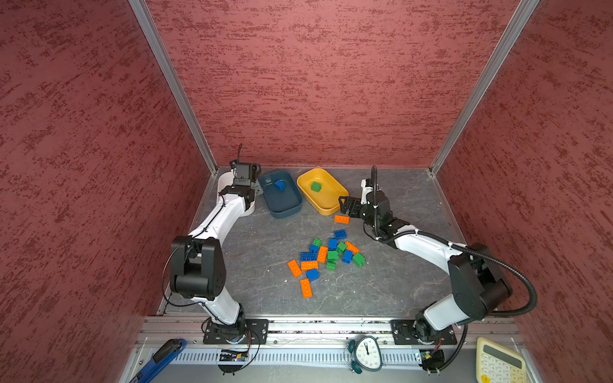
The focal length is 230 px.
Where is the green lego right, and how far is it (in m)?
(358, 258), 0.899 m
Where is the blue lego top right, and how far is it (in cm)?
(338, 234), 97.5 cm
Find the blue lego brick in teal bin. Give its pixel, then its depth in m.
(279, 184), 1.145 m
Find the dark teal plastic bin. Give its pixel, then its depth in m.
(294, 199), 1.100 m
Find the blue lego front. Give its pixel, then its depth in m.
(313, 274), 0.878 m
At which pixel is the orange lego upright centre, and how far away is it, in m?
(323, 250), 0.942 m
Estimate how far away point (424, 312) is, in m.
0.66
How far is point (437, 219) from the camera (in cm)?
105.0
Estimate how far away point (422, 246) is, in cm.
56.5
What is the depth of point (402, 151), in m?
1.19
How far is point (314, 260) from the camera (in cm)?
89.8
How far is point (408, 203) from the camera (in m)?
1.10
